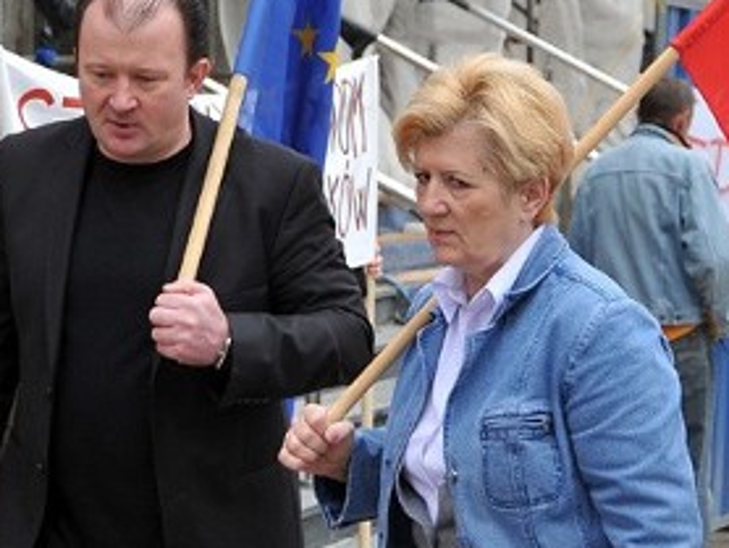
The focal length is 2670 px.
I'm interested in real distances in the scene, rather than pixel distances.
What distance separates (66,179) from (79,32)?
26cm

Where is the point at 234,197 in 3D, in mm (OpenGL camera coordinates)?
(-222, 130, -4564)

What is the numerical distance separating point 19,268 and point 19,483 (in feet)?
1.20

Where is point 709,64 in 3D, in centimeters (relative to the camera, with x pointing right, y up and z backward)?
(66, 40, -511)

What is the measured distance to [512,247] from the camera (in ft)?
13.3

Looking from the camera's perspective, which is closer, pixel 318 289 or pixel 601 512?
pixel 601 512

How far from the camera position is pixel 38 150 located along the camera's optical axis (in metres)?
4.62

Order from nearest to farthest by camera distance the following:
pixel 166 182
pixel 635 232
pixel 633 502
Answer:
1. pixel 633 502
2. pixel 166 182
3. pixel 635 232

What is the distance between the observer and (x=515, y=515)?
3950 mm

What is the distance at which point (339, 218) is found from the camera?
7.36m

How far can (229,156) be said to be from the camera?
15.1 feet

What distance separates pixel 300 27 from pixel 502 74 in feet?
5.02

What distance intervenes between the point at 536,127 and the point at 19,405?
1.09m

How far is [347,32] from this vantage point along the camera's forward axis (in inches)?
513

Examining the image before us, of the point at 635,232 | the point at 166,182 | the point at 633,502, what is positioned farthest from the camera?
the point at 635,232

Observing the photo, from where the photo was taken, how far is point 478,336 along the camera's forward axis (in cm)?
404

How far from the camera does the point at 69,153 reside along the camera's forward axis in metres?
4.59

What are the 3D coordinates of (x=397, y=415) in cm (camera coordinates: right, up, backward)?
(5, -22, -418)

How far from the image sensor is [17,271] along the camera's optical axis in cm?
454

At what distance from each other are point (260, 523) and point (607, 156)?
5559 millimetres

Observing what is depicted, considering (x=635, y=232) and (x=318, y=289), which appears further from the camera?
(x=635, y=232)

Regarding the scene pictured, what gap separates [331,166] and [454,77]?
3230 millimetres
